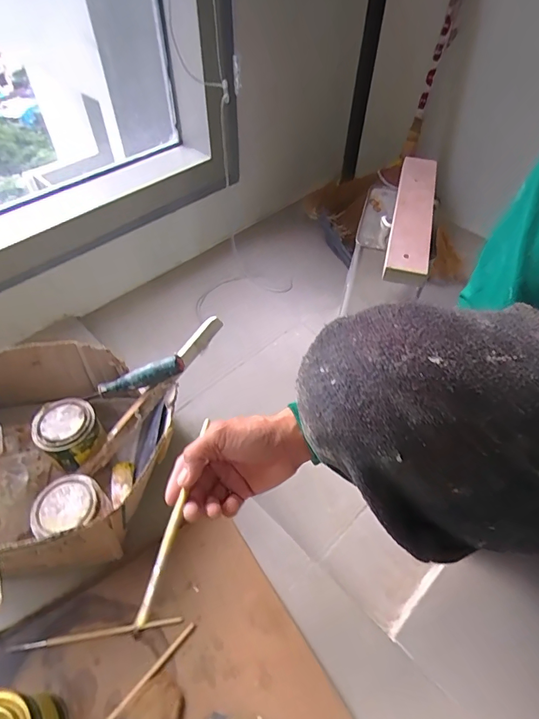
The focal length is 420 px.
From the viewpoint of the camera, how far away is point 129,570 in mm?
491

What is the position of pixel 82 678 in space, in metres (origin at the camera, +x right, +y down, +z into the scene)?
(-0.187, 0.319, 0.420)

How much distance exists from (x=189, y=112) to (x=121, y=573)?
879mm

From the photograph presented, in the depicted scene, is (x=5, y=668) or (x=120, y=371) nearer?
(x=5, y=668)

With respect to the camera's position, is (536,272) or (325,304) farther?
(325,304)

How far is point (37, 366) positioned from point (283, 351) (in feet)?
1.306

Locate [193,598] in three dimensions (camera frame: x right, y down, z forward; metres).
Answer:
(-0.085, 0.266, 0.468)

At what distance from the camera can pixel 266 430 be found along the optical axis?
398 millimetres

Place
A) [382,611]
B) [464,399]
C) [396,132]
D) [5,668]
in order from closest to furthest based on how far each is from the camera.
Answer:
[464,399] < [5,668] < [382,611] < [396,132]

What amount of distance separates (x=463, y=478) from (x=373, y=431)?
5.4 centimetres

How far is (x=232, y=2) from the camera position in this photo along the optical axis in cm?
73.9

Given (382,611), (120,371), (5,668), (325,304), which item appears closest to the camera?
(5,668)

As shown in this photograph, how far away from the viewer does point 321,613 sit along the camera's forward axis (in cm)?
47.7

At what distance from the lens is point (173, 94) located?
96.2cm

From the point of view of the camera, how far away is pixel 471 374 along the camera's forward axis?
0.205 meters

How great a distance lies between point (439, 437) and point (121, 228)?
70.5 cm

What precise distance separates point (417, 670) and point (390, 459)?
375 mm

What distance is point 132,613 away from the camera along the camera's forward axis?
18.15 inches

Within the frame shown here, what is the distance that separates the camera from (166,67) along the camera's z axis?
0.938 m

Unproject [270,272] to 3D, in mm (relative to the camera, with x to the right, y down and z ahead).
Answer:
(3, -184, 885)

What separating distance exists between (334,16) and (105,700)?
1.480 meters

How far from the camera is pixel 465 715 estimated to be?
42.2cm
